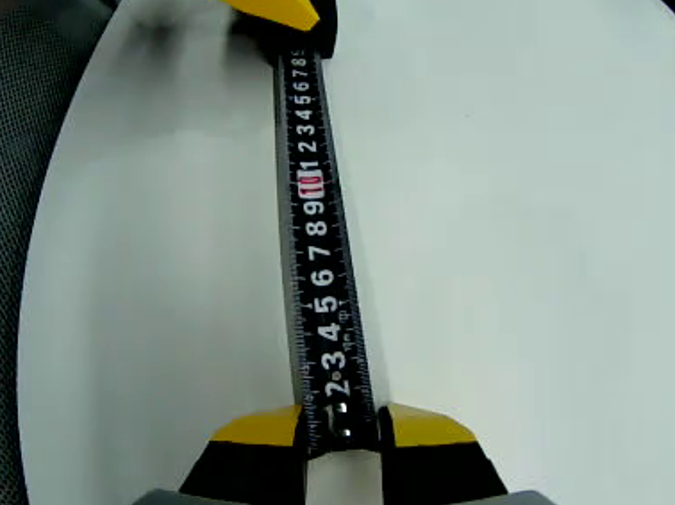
I need the width of the black tape measure. Round it.
0.02 m
Could you estimate how far the black tape measure is from the camera? Round it.
0.12 m
